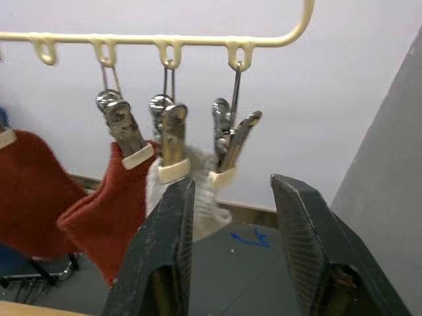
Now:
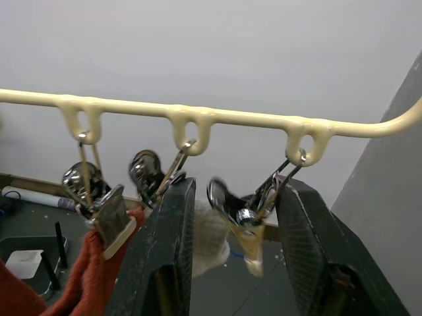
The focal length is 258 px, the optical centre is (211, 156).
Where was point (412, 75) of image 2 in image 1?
[408, 60]
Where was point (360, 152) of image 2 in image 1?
[362, 138]
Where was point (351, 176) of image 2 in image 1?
[353, 162]
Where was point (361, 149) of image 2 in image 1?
[362, 136]
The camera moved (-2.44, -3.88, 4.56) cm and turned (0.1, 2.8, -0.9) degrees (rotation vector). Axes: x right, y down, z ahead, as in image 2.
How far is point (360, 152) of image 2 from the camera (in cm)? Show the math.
In image 1: (362, 138)
Lens distortion: small
With the camera's turn undone = (362, 138) rotated by (-0.1, -2.8, 0.9) degrees = (346, 141)
Shift in x = 346 − 360 = -14 px
Pixels from centre = 346 − 211 = 135 px
Depth = (focal length × move right − pixels from centre × move ahead) / shift = (258 × (-2.44) − 135 × 4.56) / (-14) = (-629.52 − 615.6) / (-14) = -1245.12 / (-14) = 88.9 cm
